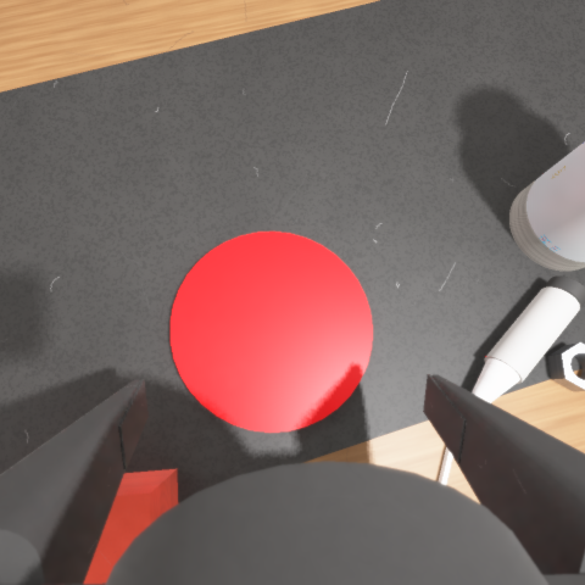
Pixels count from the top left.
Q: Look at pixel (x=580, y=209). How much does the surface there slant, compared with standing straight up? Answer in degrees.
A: 0
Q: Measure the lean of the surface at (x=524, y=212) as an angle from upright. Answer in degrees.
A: 1
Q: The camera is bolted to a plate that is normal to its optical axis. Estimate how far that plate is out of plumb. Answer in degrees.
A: 75
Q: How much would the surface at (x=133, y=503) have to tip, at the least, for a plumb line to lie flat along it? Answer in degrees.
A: 90
